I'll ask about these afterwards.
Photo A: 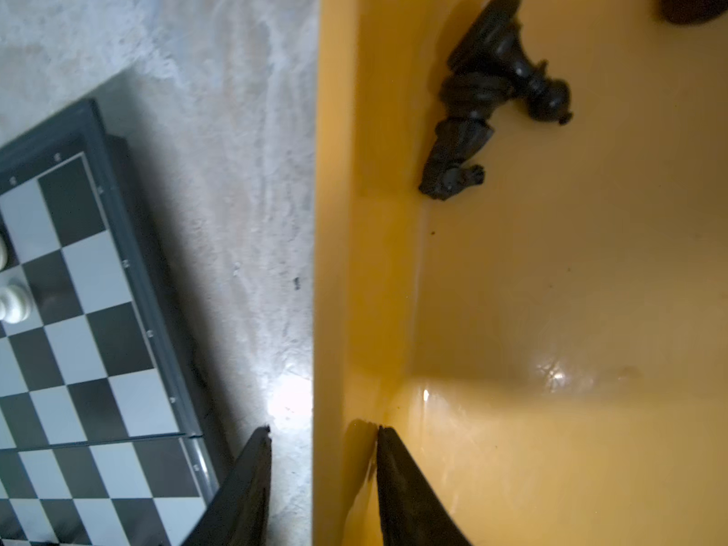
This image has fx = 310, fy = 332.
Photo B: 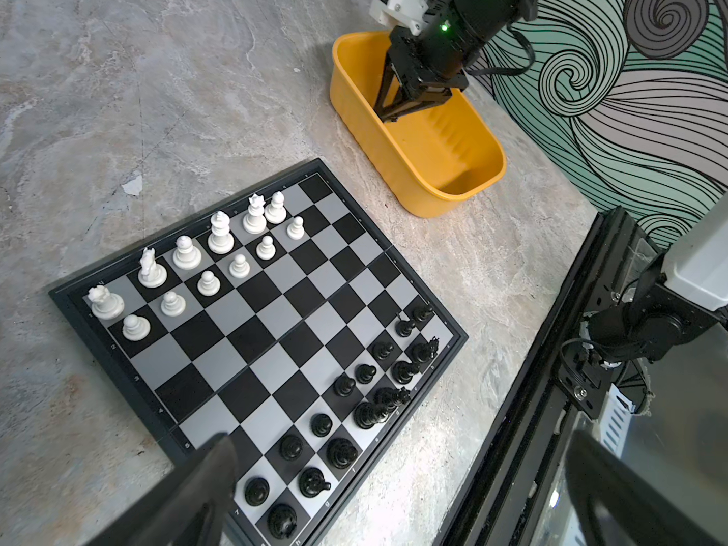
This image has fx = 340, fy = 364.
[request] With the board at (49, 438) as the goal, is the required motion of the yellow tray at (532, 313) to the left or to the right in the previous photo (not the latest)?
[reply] left
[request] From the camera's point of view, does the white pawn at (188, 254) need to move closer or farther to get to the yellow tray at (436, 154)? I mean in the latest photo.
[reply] farther
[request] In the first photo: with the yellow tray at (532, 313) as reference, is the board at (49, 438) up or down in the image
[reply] down
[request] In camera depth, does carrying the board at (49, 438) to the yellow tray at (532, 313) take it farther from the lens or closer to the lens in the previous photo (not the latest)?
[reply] closer
